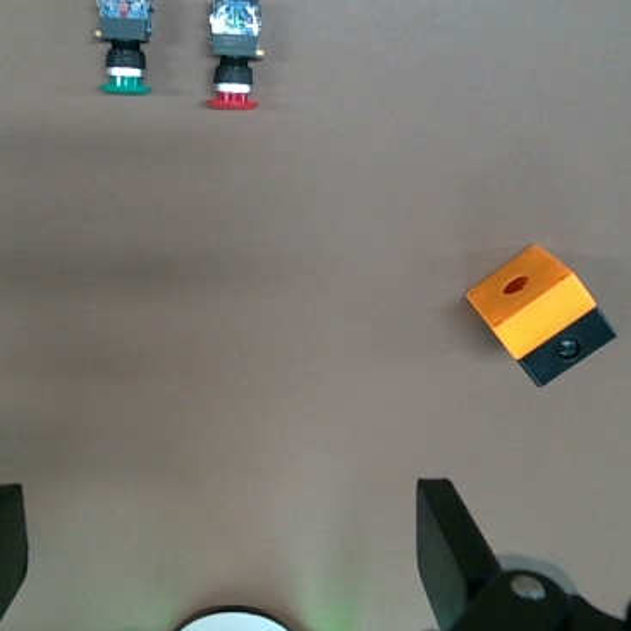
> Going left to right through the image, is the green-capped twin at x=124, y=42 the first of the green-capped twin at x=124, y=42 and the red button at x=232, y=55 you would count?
yes
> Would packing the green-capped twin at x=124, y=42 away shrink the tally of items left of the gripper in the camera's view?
yes
